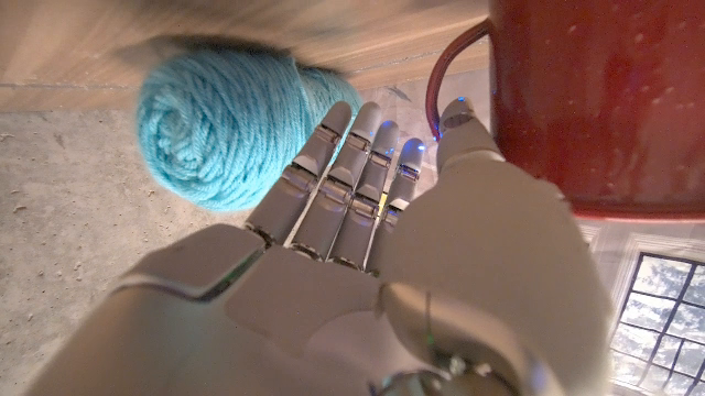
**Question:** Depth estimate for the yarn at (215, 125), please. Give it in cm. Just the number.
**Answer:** 13.5

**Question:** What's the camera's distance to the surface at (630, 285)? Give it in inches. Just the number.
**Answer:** 16.6

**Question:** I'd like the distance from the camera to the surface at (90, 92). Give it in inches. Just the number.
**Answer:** 9.5

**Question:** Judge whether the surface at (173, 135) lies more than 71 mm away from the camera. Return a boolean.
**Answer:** true

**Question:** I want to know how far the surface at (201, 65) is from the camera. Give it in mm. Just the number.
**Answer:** 137

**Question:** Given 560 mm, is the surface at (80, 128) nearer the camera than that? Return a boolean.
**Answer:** true

